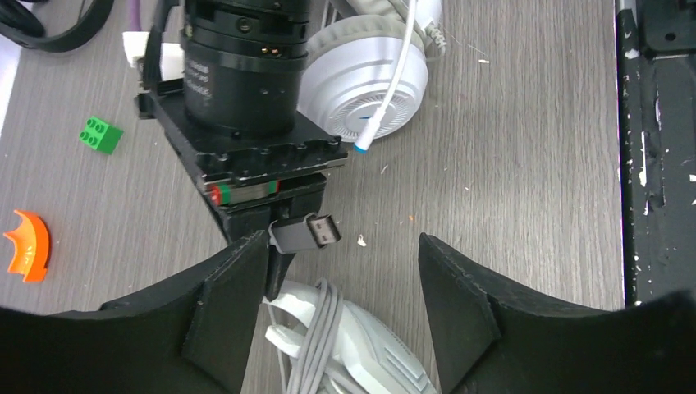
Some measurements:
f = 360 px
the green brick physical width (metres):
0.04
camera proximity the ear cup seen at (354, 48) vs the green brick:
ear cup
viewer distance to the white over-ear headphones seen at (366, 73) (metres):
0.23
